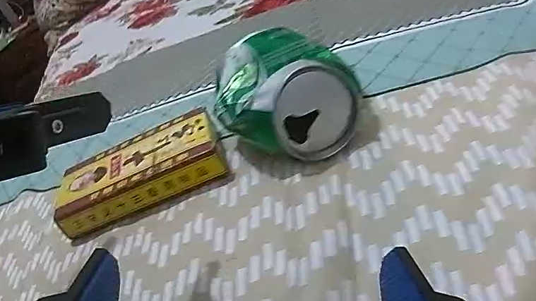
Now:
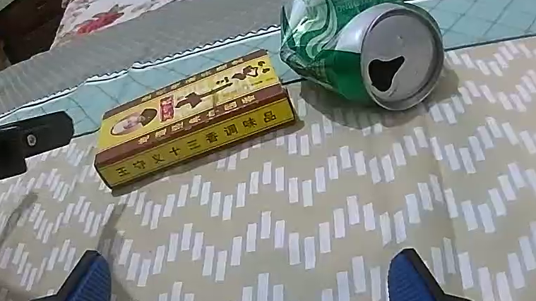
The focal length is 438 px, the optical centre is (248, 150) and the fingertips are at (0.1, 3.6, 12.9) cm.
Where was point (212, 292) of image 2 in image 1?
out of view
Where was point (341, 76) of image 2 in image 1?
[261, 132]
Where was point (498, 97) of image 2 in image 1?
[417, 139]
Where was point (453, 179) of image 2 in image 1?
[362, 224]
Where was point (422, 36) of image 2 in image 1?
[337, 89]
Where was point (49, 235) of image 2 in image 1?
[18, 281]
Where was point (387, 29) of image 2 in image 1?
[300, 86]
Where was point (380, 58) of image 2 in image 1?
[294, 113]
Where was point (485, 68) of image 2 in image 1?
[409, 110]
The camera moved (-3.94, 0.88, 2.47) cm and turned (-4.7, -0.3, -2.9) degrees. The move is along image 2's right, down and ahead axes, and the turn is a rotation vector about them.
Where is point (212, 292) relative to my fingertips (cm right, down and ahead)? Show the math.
Same point in image 1: out of view, so can't triangulate
Depth by eye ≈ 18.9 cm
Right of the camera ≈ -1.7 cm
Down from the camera ≈ 6.4 cm
Offset = (right, down, depth) − fingertips = (-1.7, 6.4, 18.9) − (0.1, 3.6, 12.9) = (-1.8, 2.8, 6.0) cm
Between the fingers? no
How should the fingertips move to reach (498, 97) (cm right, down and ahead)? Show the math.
Same point in image 1: (417, 139)
Lens distortion: too large to triangulate
Depth by eye ≈ 21.3 cm
Right of the camera ≈ 13.9 cm
Down from the camera ≈ -2.9 cm
Offset = (right, down, depth) − fingertips = (13.9, -2.9, 21.3) − (0.1, 3.6, 12.9) = (13.8, -6.5, 8.4) cm
Between the fingers? no
